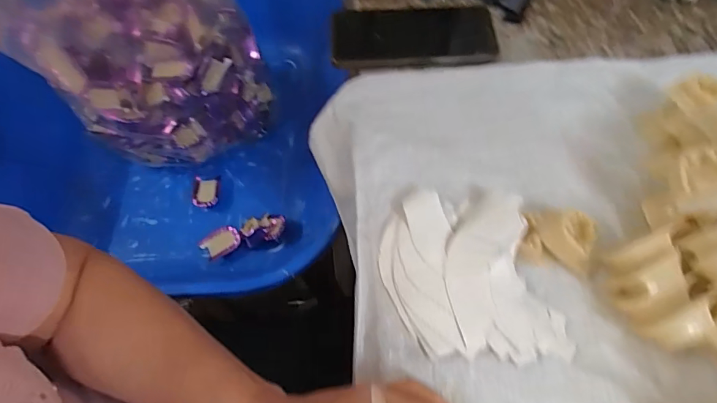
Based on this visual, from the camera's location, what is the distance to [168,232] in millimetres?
659

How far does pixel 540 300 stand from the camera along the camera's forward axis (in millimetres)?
312

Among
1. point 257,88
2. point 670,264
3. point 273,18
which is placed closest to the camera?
point 670,264

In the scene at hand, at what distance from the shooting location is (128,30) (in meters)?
0.543

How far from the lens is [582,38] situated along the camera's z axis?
0.454 m

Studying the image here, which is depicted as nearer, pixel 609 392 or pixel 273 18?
pixel 609 392

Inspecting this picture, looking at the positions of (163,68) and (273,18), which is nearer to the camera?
(163,68)

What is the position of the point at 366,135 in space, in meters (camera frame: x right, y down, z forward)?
(0.007, -0.057, 0.386)

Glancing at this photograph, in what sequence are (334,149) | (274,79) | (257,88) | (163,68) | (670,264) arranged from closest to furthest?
(670,264), (334,149), (163,68), (257,88), (274,79)

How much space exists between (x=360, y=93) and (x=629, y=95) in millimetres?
247

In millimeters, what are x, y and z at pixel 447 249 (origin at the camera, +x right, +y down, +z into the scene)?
(66, 36, 327)

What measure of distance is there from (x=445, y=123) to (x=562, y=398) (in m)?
0.229

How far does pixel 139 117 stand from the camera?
547 millimetres

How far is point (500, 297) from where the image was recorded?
0.311 metres

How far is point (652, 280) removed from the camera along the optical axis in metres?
0.276

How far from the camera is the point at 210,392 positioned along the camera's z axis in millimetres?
260

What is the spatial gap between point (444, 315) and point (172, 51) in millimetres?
441

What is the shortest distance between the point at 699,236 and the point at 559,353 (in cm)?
11.4

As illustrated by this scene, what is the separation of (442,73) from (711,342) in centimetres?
28.7

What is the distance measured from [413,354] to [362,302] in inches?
2.20

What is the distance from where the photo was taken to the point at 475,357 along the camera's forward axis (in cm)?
29.2

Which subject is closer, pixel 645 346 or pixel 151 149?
pixel 645 346

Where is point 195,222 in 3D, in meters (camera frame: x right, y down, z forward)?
(-0.243, 0.031, 0.661)
